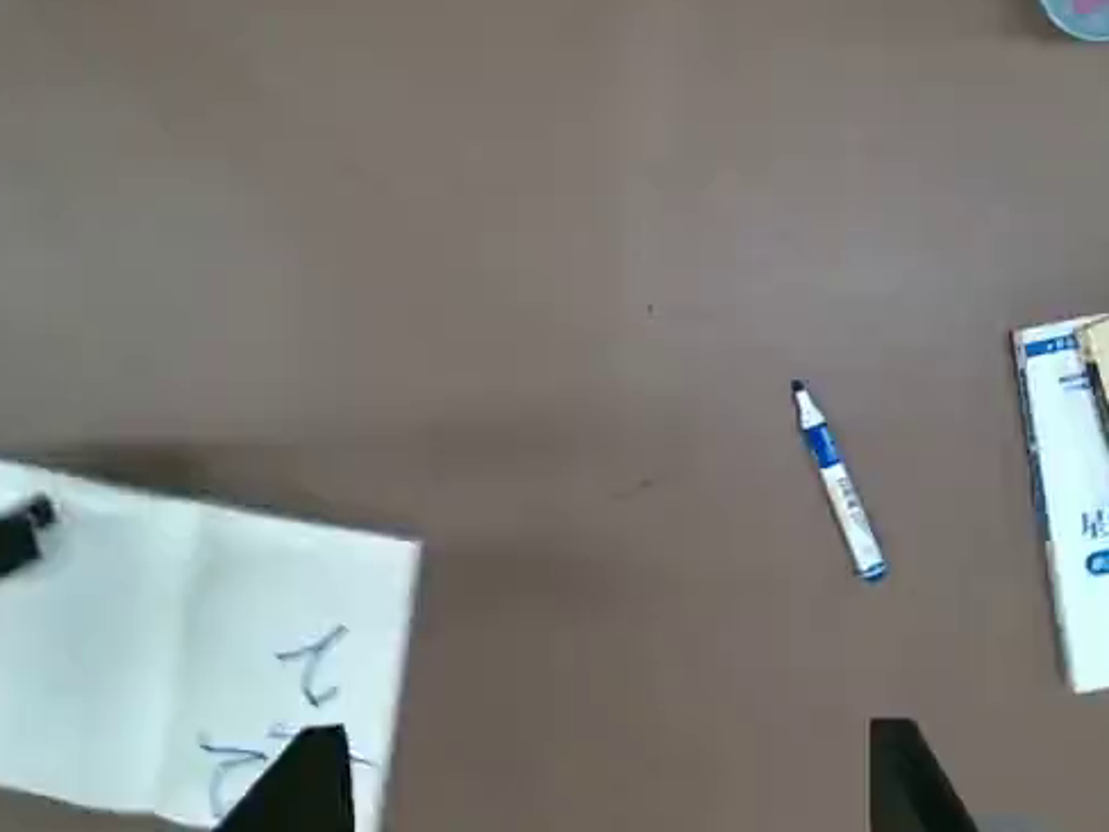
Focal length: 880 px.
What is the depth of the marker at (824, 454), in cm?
56.5
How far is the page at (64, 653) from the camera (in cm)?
58.2
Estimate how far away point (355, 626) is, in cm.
57.2
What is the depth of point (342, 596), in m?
0.570
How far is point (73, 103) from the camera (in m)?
0.555
